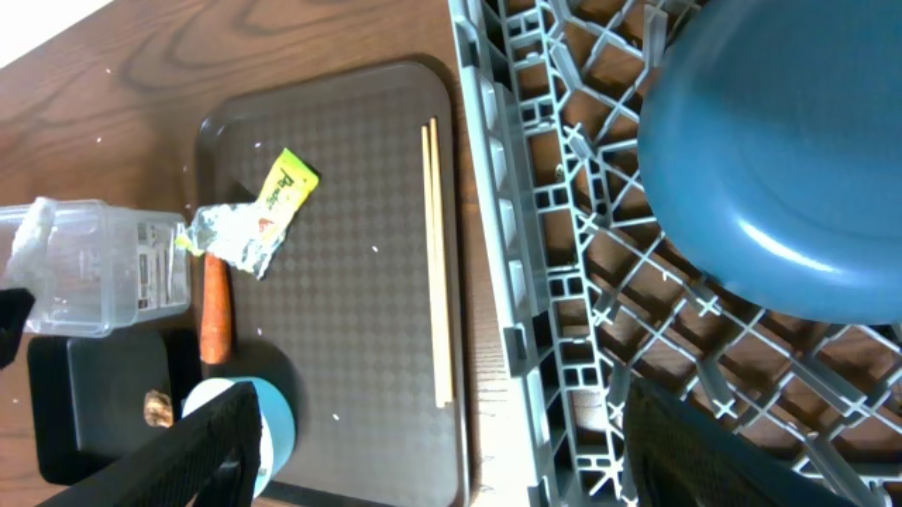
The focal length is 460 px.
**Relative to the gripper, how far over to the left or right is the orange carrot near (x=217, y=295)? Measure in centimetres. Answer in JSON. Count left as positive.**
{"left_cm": 24}

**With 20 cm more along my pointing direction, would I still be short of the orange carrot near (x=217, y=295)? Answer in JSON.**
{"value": true}

